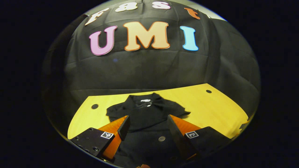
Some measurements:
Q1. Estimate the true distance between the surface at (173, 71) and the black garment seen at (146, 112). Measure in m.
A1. approx 0.423 meters

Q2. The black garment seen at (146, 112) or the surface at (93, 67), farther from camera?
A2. The surface at (93, 67) is further.

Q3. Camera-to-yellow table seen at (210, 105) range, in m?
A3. Roughly 0.312 meters.

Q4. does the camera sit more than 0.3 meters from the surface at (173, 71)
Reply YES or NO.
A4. YES

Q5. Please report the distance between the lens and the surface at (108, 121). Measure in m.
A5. Depth: 0.245 meters.

